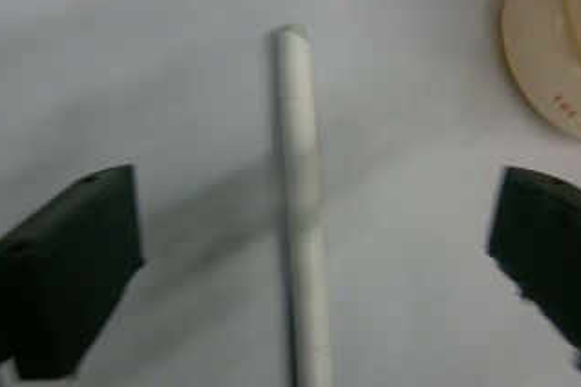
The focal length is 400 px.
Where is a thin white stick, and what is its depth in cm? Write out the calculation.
Pixel: (300, 205)
Endpoints: (286, 208), (321, 206)
Size in pixels = √((321 - 286)² + (208 - 206)²) = 35 px
True size ≈ 1.3 cm
Distance from the camera = focal length · true size / size in pixels = 400 · 1.3 / 35 = 14.9 cm
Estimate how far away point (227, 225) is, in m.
0.151
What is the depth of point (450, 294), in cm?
16.9
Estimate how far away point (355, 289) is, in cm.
16.0
